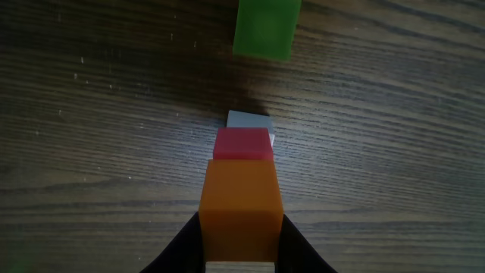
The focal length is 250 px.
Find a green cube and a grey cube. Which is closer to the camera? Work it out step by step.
Green cube: pixel (264, 28), depth ~ 10.7 cm
Grey cube: pixel (250, 120), depth ~ 14.8 cm
Comparison: 10.7 < 14.8
Answer: green cube
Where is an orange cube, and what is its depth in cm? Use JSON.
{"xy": [242, 201], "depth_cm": 8.1}
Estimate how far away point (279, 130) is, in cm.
15.7
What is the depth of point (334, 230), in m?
0.193
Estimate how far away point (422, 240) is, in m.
0.196
